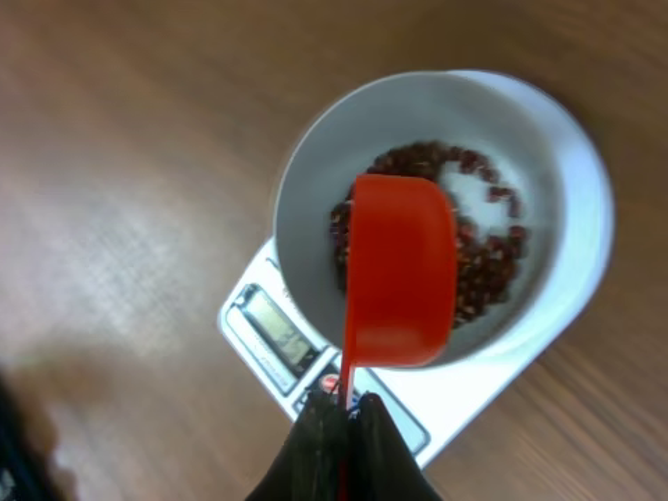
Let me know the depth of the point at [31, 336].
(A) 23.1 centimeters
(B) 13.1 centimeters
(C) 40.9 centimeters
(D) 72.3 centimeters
(C)

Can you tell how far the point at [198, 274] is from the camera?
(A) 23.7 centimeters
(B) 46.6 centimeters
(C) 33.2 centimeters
(C)

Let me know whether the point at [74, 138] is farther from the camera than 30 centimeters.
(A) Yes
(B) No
(A)

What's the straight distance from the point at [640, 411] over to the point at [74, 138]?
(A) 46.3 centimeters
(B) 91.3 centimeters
(A)

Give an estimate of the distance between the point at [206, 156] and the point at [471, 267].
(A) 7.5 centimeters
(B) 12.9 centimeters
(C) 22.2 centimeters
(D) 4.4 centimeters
(C)

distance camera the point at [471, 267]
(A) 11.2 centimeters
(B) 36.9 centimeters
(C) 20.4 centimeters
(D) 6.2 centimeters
(C)

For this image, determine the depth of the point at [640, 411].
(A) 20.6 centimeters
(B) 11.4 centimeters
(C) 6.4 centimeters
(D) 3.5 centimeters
(A)

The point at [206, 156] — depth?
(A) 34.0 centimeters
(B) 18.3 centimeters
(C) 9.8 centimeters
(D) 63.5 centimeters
(A)

